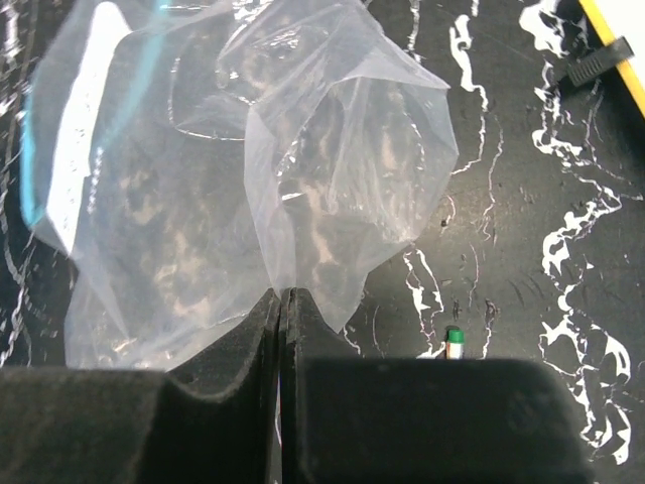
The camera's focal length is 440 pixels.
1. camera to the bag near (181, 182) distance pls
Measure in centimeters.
31.4 cm
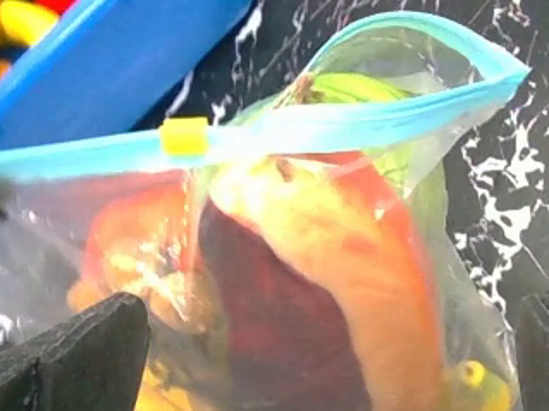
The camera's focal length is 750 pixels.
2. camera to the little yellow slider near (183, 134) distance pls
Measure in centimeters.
24.2 cm
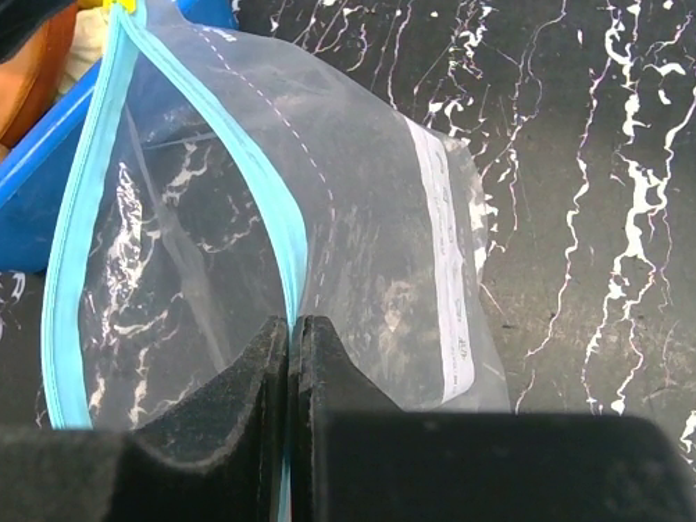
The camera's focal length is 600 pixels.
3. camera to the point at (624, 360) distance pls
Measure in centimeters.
36.6 cm
